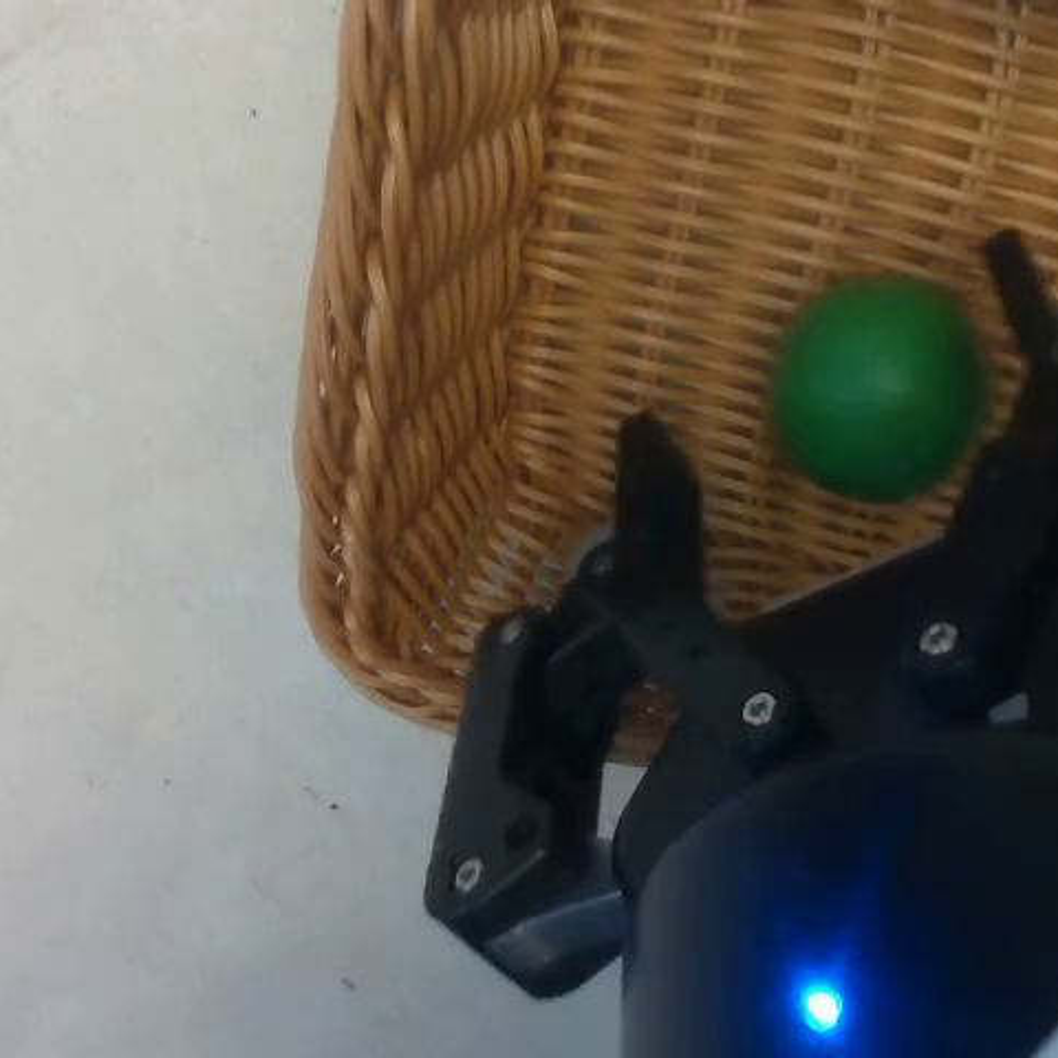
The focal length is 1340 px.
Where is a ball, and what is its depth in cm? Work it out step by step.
Position in the image: (878, 384)
Opposite edges: (879, 274), (879, 501)
Span in pixels = 501 - 274 = 227 px
Actual span ≈ 4.5 cm
Depth = focal length × actual span / span in pixels = 1340 × 4.5 / 227 = 26.6 cm
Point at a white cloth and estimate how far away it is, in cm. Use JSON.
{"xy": [117, 441], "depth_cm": 31.3}
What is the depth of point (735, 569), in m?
0.313
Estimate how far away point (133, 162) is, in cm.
28.3
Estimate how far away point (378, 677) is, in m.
0.275
